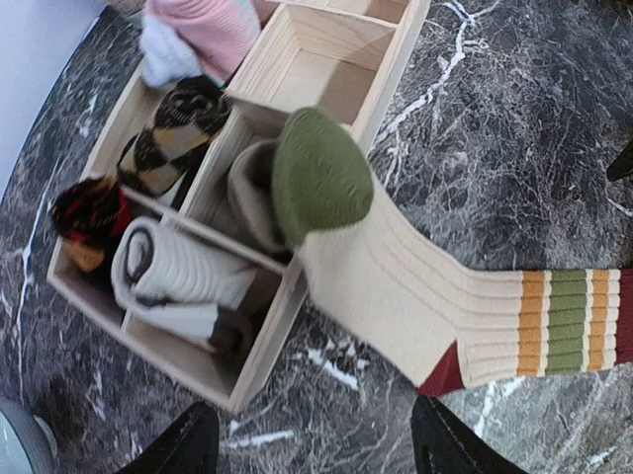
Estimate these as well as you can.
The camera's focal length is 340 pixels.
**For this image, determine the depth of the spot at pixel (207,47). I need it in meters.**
Around 0.169 meters

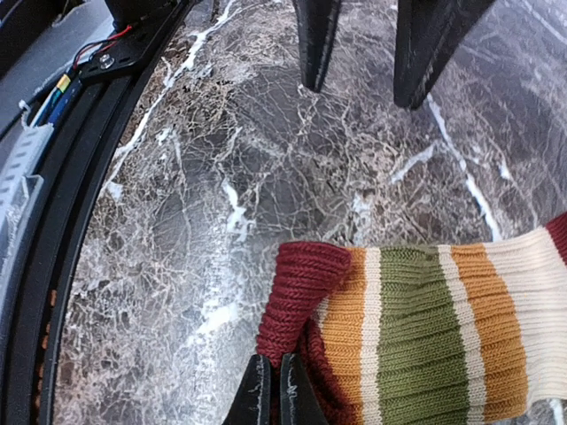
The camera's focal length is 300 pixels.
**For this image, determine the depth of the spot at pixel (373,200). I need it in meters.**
Around 0.127 meters

